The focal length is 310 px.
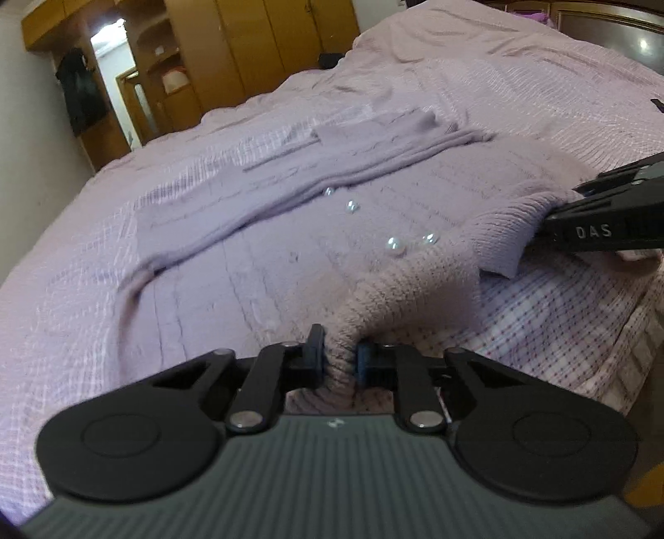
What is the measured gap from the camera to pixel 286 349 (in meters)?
0.099

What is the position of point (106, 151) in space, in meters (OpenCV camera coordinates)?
(-2.341, -1.112, 2.360)

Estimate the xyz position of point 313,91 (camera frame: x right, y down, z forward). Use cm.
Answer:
(-8.4, -63.3, 103.3)

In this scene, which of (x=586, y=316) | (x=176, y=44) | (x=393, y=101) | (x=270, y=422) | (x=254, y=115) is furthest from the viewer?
(x=176, y=44)

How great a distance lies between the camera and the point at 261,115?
89.9 cm

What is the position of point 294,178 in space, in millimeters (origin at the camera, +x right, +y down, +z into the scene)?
(-50, -98, 356)

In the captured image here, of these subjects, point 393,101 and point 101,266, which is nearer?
point 101,266

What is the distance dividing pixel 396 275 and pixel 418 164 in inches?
9.06

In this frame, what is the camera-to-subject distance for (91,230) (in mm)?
437

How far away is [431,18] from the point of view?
982mm

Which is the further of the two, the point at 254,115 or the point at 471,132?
the point at 254,115

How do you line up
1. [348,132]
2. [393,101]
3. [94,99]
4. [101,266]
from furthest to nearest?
[94,99] > [393,101] > [348,132] > [101,266]

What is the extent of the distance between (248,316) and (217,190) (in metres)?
0.284

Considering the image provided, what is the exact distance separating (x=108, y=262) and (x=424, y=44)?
129.4cm

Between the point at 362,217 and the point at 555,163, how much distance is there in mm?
200

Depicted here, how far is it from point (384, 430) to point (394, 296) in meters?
0.074

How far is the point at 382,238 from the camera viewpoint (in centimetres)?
21.5

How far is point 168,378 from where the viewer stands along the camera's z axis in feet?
0.250

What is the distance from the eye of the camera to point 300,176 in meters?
0.354

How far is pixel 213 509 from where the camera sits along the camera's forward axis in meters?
0.035

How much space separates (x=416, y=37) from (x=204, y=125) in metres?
0.985

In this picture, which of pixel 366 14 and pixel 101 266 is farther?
pixel 366 14

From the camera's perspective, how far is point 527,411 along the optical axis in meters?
0.055
